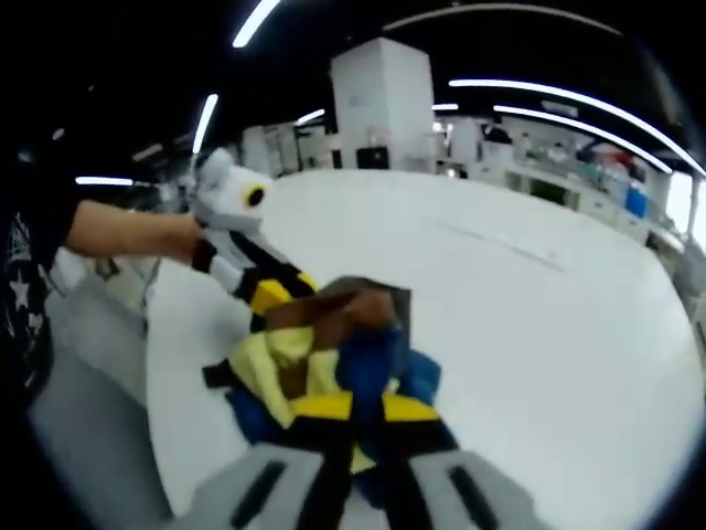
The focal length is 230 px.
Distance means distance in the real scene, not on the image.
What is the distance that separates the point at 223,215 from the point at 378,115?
2.902m

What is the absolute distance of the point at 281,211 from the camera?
684mm

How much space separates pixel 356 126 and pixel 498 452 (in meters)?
3.289

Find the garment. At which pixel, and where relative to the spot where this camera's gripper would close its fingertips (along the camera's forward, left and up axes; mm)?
(332, 343), offset (-11, 27, 26)

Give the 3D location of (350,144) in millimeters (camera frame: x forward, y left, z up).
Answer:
(2751, 168, 1964)

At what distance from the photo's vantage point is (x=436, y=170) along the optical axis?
2.859 m

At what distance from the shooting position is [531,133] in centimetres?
377.4

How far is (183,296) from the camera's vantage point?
1.069ft

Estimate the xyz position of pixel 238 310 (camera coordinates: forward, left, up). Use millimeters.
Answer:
(281, 167, -32)

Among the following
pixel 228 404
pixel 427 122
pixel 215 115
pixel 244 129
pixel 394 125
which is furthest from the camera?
pixel 244 129

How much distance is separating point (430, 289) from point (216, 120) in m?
6.288

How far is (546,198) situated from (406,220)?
3.020m

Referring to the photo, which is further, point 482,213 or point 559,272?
point 482,213

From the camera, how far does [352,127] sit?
2.576 meters

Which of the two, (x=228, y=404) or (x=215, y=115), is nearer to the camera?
(x=228, y=404)

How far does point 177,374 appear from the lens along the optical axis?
0.190 metres

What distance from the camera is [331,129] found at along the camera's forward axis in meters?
2.827

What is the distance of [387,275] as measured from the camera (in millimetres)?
317
